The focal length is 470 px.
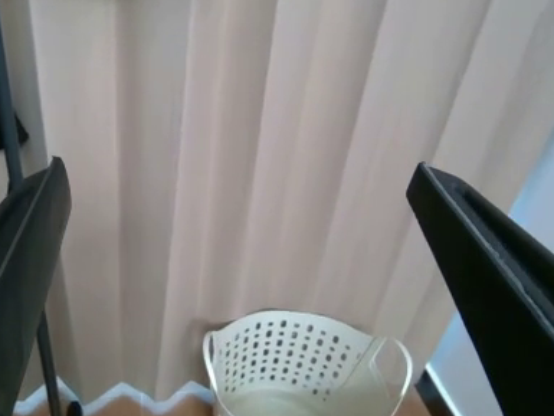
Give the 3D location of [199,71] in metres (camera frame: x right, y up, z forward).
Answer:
(-0.130, 0.227, 0.753)

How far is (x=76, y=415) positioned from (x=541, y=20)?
1.355 m

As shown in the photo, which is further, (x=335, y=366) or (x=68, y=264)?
(x=335, y=366)

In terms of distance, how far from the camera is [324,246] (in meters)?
1.077

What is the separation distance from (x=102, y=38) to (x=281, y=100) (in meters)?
0.324

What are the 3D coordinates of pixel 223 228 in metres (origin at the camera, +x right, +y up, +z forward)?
(-0.116, -0.043, 0.979)

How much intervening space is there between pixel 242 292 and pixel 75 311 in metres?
0.389

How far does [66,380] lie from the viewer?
1137 millimetres

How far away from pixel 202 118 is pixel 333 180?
30.7 cm

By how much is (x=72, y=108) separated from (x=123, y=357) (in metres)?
0.724

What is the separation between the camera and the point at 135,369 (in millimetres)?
1191

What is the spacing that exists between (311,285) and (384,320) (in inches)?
10.77

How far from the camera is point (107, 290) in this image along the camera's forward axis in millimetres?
1021

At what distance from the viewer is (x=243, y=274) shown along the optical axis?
42.28 inches

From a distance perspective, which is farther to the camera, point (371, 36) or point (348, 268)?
point (348, 268)

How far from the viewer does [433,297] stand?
1281 millimetres

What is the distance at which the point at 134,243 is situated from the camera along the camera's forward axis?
3.164 ft

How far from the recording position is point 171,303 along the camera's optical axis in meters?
1.034

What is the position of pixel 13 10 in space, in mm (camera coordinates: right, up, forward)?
(-389, 294, 627)

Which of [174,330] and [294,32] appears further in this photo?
[174,330]

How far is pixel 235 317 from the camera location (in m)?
1.160
